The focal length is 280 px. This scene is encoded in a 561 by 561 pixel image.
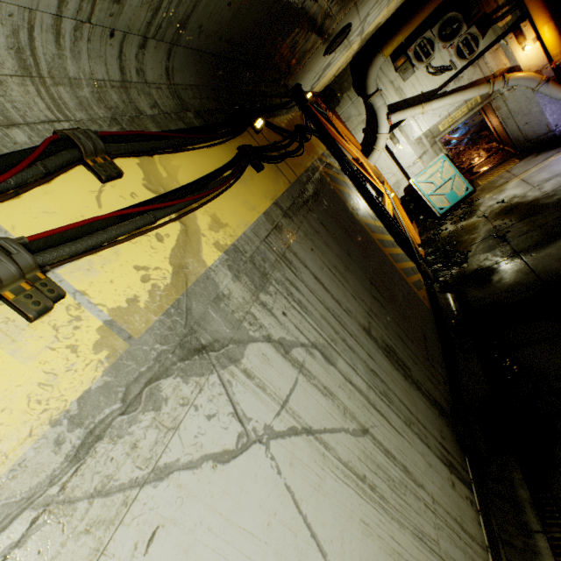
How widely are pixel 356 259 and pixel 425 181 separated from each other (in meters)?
9.16

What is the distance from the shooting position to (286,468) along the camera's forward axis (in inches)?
73.0

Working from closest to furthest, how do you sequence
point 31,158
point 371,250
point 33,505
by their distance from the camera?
point 33,505 < point 31,158 < point 371,250

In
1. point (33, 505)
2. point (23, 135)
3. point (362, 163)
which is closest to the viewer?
point (33, 505)

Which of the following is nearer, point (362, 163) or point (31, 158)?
point (31, 158)

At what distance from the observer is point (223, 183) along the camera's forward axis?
2.79 meters

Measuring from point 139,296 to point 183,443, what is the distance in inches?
34.2

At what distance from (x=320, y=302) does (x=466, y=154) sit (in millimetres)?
16356

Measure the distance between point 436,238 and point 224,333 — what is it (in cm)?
1116

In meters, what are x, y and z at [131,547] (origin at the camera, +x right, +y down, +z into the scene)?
(-0.62, 1.10, 1.16)

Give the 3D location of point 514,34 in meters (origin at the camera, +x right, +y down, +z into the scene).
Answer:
(7.71, -8.12, 9.26)

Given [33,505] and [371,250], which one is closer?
[33,505]

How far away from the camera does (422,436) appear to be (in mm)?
3426

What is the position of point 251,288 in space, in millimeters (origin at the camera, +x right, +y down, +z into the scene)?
(-259, 73, 2473)

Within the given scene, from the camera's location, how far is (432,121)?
1105 centimetres

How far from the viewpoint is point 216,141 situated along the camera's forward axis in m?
3.31

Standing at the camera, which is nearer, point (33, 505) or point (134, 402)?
point (33, 505)

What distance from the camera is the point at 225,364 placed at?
1.91 meters

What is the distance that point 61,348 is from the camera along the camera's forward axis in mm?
1312

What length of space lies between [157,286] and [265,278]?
1.09 meters

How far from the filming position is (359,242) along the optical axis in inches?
212

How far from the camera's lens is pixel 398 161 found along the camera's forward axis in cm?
1237

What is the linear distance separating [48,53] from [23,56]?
0.59ft
